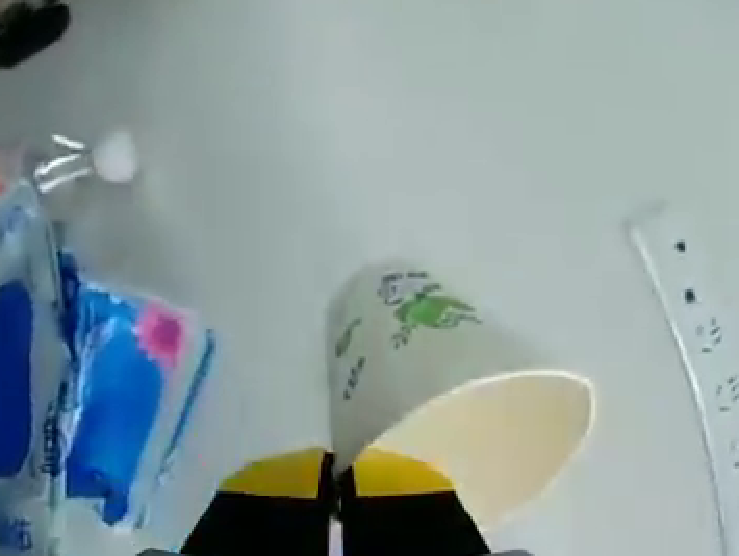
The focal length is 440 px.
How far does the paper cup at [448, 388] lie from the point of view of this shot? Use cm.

Around 9.1 cm.

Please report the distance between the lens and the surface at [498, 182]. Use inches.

Around 10.0 in.

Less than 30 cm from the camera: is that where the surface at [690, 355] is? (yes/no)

Yes.

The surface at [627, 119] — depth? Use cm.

Around 27.4 cm.

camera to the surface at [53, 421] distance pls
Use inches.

Around 6.0 in.

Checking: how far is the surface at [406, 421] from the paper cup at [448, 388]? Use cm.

Around 1.1 cm.

